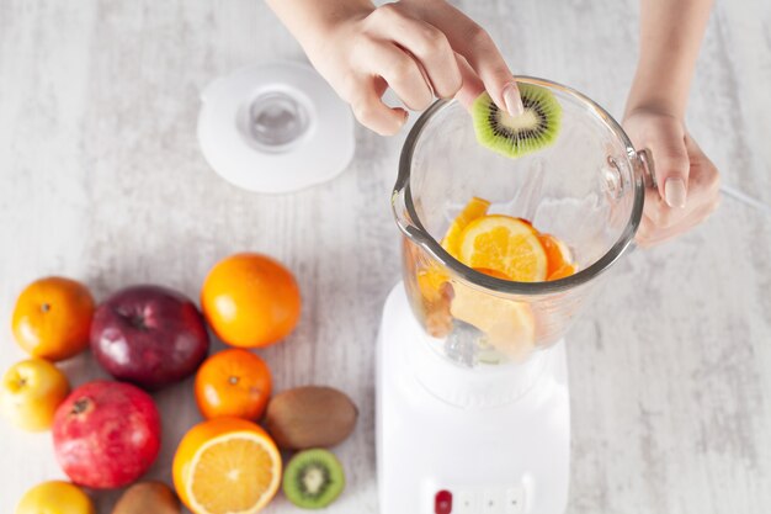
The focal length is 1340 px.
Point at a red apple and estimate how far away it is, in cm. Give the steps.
Pixel: (149, 335)
Edge pixels: (91, 328), (208, 345)
Size in the image = √((208 - 91)² + (345 - 328)²) = 118 px
Actual size ≈ 8.9 cm
Depth = focal length × actual size / size in the image = 1340 × 8.9 / 118 = 101.1 cm
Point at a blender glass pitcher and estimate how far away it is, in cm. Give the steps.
Pixel: (522, 189)
Edge pixels: (424, 329), (609, 115)
Size in the image = √((609 - 424)² + (329 - 115)²) = 283 px
Actual size ≈ 18.3 cm
Depth = focal length × actual size / size in the image = 1340 × 18.3 / 283 = 86.7 cm
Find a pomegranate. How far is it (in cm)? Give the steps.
Pixel: (106, 434)
Edge pixels: (69, 476), (144, 392)
Size in the image = √((144 - 69)² + (476 - 392)²) = 113 px
Actual size ≈ 8.2 cm
Depth = focal length × actual size / size in the image = 1340 × 8.2 / 113 = 97.2 cm
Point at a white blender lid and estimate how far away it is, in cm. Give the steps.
Pixel: (275, 128)
Edge pixels: (198, 118), (352, 138)
Size in the image = √((352 - 198)² + (138 - 118)²) = 155 px
Actual size ≈ 13.0 cm
Depth = focal length × actual size / size in the image = 1340 × 13.0 / 155 = 112.4 cm
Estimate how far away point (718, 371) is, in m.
1.058
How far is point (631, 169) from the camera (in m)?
0.820
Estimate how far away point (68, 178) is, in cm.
110.6
